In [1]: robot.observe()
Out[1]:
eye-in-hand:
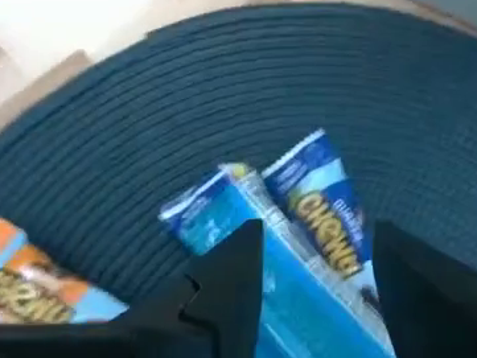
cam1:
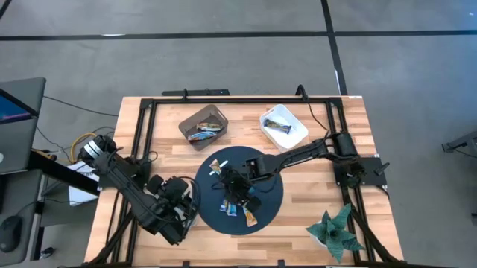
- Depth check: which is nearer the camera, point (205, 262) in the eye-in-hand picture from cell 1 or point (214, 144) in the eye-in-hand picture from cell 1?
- point (205, 262) in the eye-in-hand picture from cell 1
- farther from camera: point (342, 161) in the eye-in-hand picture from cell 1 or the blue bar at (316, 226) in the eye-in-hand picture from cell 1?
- point (342, 161) in the eye-in-hand picture from cell 1
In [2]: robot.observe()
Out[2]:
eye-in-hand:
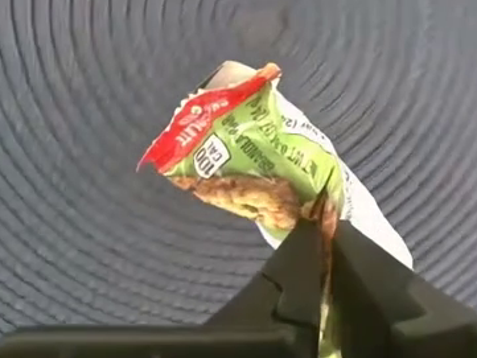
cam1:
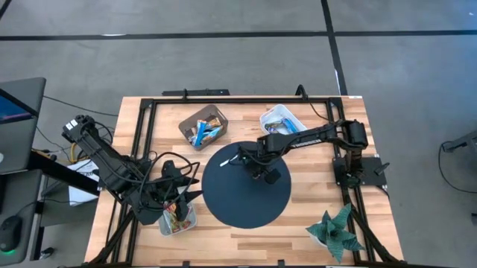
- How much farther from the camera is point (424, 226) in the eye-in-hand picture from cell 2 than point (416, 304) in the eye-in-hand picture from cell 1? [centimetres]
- 6.8 cm
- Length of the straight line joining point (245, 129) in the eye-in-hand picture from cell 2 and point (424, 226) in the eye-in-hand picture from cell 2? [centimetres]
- about 8.4 cm
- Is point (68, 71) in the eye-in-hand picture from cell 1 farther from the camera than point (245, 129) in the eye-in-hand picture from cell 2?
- yes
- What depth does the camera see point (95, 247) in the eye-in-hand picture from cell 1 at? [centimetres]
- about 17.7 cm
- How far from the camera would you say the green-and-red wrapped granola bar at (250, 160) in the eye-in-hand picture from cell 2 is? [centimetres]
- about 9.9 cm
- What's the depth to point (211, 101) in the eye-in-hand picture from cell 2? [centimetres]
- about 9.8 cm
